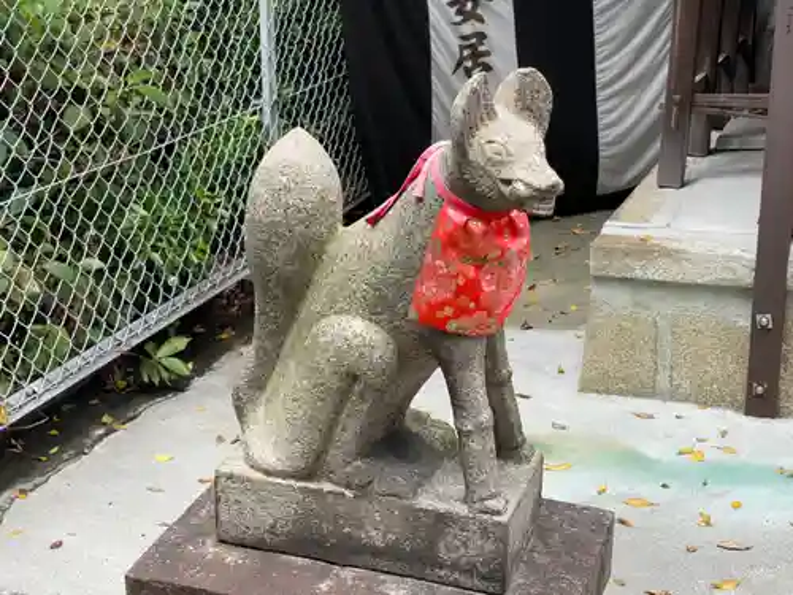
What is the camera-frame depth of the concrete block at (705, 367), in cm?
333.2
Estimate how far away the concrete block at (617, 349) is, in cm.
341.6
